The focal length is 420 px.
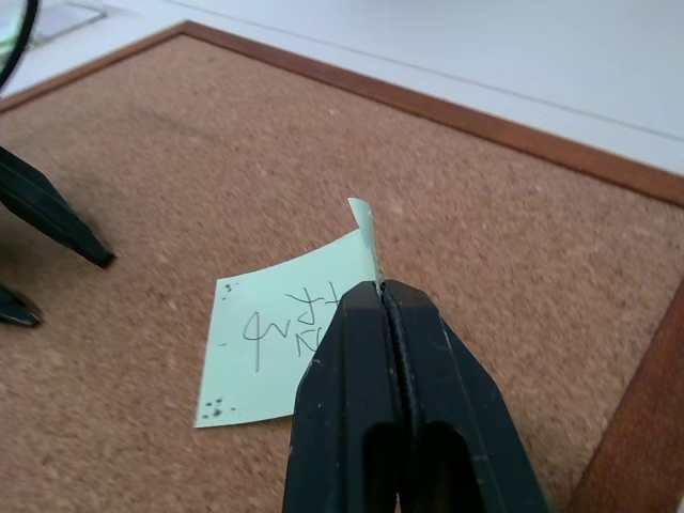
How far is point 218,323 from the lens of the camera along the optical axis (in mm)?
142

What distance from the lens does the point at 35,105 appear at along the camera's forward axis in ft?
0.892

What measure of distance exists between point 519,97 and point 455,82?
0.130 feet

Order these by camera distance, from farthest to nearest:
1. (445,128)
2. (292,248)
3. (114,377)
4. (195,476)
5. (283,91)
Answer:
(283,91) > (445,128) > (292,248) > (114,377) > (195,476)

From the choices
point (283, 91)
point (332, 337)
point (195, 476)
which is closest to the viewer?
point (332, 337)

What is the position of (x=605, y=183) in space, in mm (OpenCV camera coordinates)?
(108, -30, 167)

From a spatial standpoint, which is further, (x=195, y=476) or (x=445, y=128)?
(x=445, y=128)

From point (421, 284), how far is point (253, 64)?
0.682 feet

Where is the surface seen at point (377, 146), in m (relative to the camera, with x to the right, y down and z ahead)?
(0.020, -0.052, 0.199)

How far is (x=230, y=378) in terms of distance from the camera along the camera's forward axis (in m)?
0.128

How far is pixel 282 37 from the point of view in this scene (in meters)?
0.323

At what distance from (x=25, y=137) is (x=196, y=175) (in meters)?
0.129

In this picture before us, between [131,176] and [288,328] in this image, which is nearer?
[288,328]

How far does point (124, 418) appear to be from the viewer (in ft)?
0.406

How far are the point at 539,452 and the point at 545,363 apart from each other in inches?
1.01

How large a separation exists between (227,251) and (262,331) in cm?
4.2

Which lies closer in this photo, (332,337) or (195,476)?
(332,337)

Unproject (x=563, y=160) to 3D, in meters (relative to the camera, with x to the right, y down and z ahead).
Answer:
(0.096, -0.041, 0.176)

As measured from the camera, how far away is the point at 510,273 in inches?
5.63

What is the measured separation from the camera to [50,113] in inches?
10.29

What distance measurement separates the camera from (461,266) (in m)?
0.147

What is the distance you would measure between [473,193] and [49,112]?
0.863ft

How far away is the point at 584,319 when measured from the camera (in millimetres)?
129
